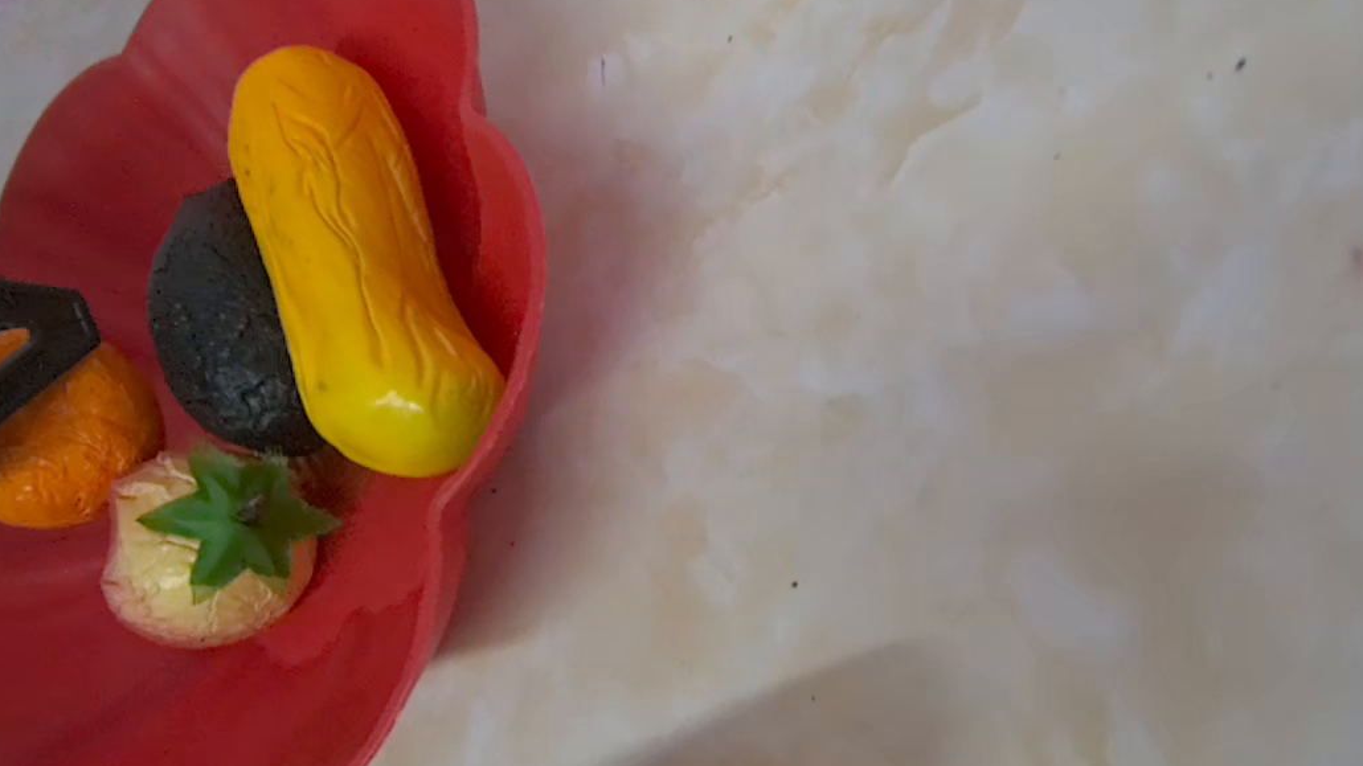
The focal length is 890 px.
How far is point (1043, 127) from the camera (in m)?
0.20
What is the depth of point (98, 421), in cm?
25.1
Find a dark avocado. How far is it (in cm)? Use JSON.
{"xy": [212, 308], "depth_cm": 23.7}
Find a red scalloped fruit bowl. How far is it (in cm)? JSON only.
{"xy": [125, 744], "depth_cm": 24.8}
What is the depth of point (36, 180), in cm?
29.1
